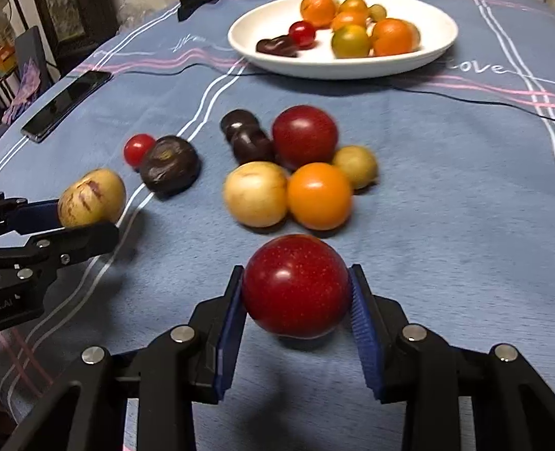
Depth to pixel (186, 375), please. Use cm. About 6.9 centimeters.
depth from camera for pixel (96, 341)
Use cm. About 15.3 centimeters.
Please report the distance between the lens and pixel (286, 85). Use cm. About 26.9 centimeters.
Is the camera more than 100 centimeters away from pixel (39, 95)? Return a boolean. True
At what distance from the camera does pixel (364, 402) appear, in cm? About 11.5 centimeters.
